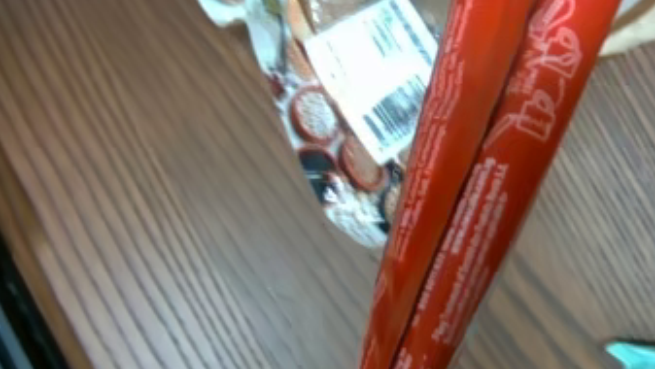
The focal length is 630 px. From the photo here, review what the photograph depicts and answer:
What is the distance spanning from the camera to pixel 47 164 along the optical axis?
0.29 m

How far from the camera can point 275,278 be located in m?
0.26

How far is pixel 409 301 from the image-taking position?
0.262ft

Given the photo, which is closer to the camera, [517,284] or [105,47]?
[517,284]

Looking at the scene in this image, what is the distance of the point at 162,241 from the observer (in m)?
0.27

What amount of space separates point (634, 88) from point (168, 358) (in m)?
0.21

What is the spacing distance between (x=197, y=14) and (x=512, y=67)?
219mm

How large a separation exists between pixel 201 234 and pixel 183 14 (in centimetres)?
9.2

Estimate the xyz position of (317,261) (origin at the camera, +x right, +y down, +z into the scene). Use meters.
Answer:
(-0.003, 0.031, 0.252)

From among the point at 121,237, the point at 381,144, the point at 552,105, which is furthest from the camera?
the point at 121,237

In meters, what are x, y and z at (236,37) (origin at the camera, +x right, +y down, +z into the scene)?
(-0.036, -0.059, 0.269)

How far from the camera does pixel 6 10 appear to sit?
0.30 metres

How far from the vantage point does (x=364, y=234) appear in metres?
0.23

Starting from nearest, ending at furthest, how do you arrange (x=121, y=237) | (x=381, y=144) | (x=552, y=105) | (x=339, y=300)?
(x=552, y=105) < (x=381, y=144) < (x=339, y=300) < (x=121, y=237)

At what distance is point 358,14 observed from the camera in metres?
0.22

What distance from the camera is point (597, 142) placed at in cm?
22.3

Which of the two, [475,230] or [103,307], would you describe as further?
[103,307]

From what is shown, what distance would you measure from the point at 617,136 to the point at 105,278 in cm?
21.7

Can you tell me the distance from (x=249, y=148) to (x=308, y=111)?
0.04 metres

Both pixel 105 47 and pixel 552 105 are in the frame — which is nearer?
pixel 552 105

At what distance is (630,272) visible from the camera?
21.6 centimetres

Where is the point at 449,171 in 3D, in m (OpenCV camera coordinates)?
(0.016, -0.002, 0.079)

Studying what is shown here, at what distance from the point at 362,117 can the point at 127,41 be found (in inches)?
4.84
